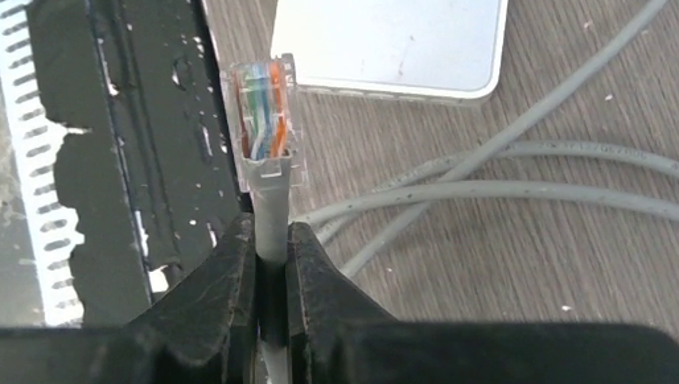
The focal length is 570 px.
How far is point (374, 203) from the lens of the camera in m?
0.277

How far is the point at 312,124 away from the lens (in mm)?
285

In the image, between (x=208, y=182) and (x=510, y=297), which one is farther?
(x=208, y=182)

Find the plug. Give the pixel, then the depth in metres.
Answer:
(263, 119), 0.090 metres

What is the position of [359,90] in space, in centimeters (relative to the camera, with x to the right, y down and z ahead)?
(0.9, -4.7, 26.2)

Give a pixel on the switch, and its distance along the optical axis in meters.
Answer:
(391, 19), 0.257 meters

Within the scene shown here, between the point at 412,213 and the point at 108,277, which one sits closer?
the point at 412,213

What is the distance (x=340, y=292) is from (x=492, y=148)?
0.191m

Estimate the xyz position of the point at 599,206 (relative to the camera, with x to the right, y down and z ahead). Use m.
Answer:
(0.113, 0.006, 0.262)

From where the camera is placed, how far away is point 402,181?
0.907ft

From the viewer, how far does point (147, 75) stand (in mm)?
300

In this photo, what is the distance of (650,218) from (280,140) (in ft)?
0.722

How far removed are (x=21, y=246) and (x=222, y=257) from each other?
0.252 metres

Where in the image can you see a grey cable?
(525, 190)

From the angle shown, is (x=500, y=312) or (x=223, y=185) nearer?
(x=500, y=312)

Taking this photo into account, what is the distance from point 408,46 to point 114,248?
0.603 ft

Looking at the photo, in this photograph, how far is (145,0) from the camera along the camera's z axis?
30.2 centimetres

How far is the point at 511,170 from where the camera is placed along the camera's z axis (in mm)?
269

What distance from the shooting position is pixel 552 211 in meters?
0.265

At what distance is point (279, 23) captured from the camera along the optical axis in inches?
10.49
